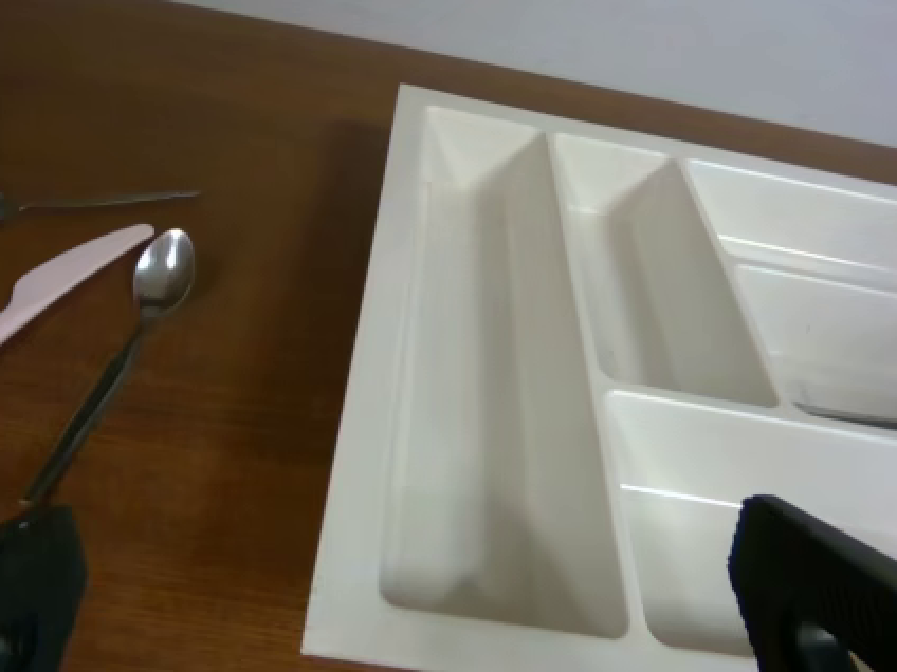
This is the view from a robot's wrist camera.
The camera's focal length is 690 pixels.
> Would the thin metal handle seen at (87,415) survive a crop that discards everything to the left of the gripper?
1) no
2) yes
1
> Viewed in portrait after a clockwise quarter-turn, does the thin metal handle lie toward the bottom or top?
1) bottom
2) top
2
